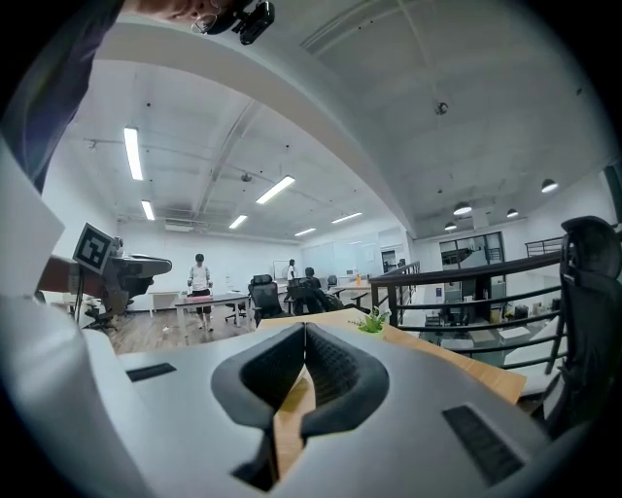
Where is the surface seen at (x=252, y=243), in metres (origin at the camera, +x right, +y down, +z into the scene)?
(-2.219, -0.296, 5.615)

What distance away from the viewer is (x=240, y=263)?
17.272ft

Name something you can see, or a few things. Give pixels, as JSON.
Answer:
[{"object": "tabletop", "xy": [458, 362]}]

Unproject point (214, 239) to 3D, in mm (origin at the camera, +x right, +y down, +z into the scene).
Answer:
(-3452, -419, 4868)

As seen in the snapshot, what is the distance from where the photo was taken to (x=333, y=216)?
606.2 cm

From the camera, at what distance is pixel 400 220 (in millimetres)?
3457

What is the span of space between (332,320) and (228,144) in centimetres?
302.1

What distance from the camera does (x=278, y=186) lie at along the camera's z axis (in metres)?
2.668

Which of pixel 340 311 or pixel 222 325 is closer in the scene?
pixel 340 311

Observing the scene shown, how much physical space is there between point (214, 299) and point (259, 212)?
386.2 centimetres

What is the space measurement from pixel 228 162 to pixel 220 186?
91.2 cm

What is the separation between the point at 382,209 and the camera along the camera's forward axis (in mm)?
5151

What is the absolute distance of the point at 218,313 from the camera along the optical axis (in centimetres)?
391.0

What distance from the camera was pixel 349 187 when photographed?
14.239 feet

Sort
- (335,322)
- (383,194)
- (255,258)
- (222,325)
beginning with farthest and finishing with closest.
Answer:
(255,258), (222,325), (383,194), (335,322)

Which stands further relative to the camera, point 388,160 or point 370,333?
point 388,160

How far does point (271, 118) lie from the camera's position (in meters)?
1.899

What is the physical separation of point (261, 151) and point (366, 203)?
4273 millimetres
